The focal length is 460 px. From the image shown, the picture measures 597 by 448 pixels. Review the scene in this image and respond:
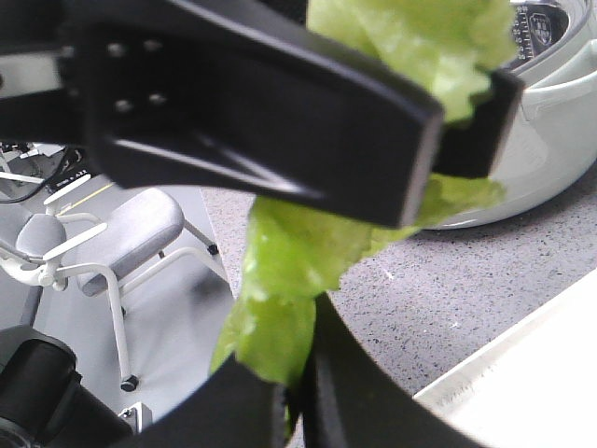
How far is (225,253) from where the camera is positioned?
1.814 ft

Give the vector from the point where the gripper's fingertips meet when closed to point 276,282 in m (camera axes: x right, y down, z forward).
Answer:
(-0.004, -0.017, -0.036)

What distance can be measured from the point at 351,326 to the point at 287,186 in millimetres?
329

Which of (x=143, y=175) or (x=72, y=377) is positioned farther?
(x=72, y=377)

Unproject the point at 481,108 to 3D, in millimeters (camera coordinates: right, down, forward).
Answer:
(37, -21, 95)

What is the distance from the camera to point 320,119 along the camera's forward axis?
71 millimetres

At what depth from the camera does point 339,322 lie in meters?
0.099

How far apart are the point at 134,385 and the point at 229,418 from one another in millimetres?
1894

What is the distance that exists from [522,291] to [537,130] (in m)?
0.120

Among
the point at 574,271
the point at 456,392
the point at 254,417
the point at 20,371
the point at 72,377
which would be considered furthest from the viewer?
the point at 72,377

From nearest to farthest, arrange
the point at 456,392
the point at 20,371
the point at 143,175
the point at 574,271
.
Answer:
the point at 143,175 < the point at 456,392 < the point at 574,271 < the point at 20,371

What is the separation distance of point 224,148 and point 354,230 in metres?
0.029

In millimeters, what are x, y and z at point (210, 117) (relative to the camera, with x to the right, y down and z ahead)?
(-16, -17, 87)

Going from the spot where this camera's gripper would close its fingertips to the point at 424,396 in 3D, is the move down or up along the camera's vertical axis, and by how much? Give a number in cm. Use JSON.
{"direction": "down", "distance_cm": 9.4}

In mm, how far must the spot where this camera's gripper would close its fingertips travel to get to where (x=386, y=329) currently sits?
268

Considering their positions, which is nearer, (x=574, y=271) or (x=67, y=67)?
(x=67, y=67)

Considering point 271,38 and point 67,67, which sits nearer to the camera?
point 271,38

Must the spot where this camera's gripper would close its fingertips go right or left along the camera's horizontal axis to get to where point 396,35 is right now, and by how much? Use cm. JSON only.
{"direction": "right", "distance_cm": 1.8}

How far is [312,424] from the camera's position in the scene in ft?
0.265

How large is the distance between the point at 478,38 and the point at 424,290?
327mm

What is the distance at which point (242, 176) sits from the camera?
8.5 centimetres

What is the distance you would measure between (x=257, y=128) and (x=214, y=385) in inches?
1.69

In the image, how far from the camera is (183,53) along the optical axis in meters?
0.083

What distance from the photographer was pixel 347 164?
0.072 metres

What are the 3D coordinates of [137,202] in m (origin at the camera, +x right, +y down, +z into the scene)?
(-0.666, -0.032, 1.927)

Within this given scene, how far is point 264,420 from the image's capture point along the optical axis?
0.064 m

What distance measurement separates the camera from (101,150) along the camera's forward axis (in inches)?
3.64
